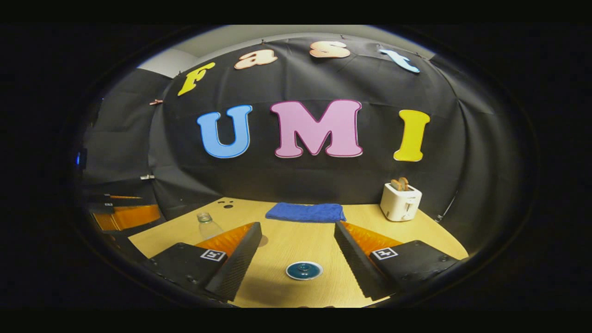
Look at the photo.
Give the 3D distance separating point (366, 148) and point (203, 129). I need it in meters. -> I get 0.893 m.
Which is nearer in depth, point (187, 241) or point (355, 242)? -> I'd say point (355, 242).
Tell me how far into the scene point (304, 89) sits, measured from the camera. I need it in meters. -> Around 0.596 m.
